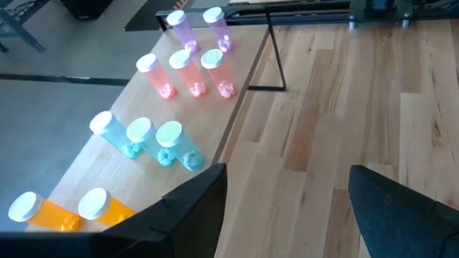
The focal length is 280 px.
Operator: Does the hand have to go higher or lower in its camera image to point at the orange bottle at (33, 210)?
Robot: Down, toward the orange bottle at (33, 210).
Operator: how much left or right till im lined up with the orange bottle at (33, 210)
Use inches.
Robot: Should be 8.8 in to the left.
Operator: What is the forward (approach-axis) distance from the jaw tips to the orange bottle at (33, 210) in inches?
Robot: Approx. 4.6 in.
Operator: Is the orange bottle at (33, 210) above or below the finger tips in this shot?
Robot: In the shot, the orange bottle at (33, 210) is below the finger tips.
